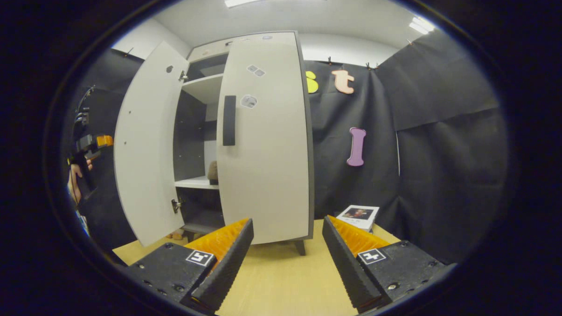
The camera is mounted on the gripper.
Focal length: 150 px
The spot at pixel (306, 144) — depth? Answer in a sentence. The estimated depth of the spot at pixel (306, 144) from the camera is 42.3 cm.
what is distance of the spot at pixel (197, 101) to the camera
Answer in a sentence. From the lens, the spot at pixel (197, 101) is about 62.6 cm away.
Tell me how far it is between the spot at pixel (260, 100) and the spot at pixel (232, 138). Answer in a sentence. The spot at pixel (260, 100) and the spot at pixel (232, 138) are 15.4 cm apart.
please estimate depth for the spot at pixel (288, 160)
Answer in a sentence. From where the picture was taken, the spot at pixel (288, 160) is about 41.6 cm away.
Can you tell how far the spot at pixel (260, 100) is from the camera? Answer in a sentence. The depth of the spot at pixel (260, 100) is 40.9 cm.
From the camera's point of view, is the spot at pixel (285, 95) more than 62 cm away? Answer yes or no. no
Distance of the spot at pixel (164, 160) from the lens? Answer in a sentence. The spot at pixel (164, 160) is at a depth of 40.6 cm.
